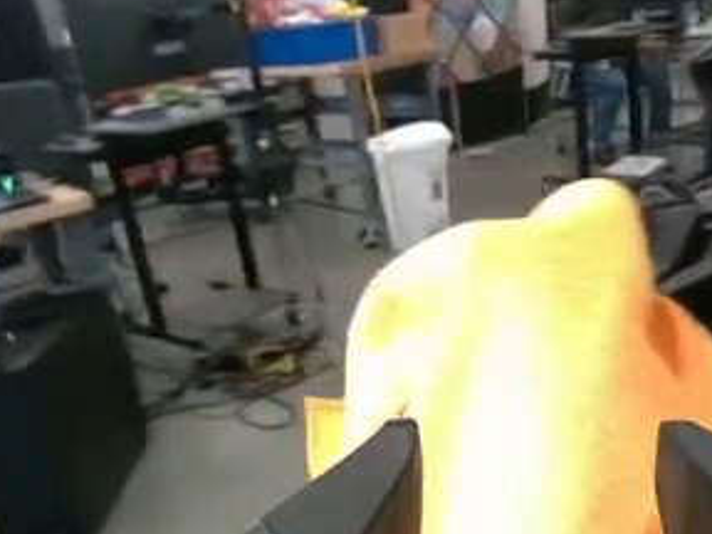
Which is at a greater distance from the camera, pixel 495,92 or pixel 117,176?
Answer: pixel 495,92
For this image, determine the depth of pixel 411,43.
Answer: approximately 4.58 metres
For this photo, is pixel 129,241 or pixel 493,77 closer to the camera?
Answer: pixel 129,241
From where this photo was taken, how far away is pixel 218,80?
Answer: approximately 3.48 metres
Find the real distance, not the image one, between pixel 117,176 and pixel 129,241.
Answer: approximately 0.27 metres
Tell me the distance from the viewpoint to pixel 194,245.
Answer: approximately 4.58 metres
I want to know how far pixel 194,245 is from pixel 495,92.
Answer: approximately 2.11 metres
